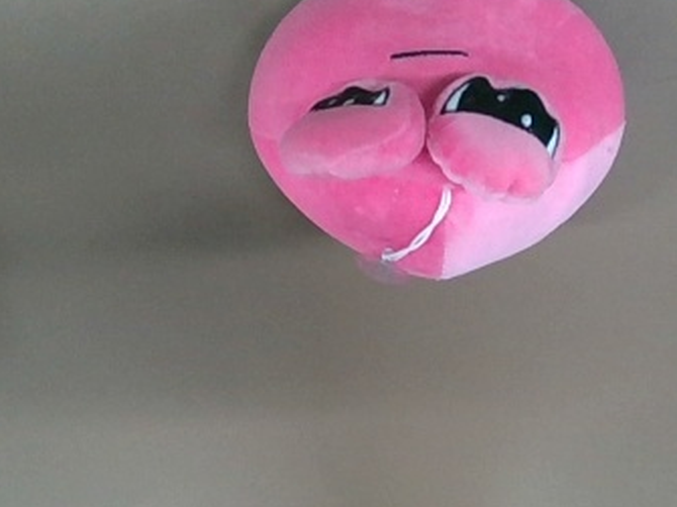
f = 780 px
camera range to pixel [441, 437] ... 577 millimeters.
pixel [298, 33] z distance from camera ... 382 millimeters.
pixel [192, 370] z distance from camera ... 585 millimeters.
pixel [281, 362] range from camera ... 571 millimeters.
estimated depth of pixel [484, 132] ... 300 millimeters.
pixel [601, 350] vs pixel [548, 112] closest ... Pixel [548, 112].
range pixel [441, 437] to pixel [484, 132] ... 334 millimeters.
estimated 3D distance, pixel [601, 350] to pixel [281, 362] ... 228 millimeters.
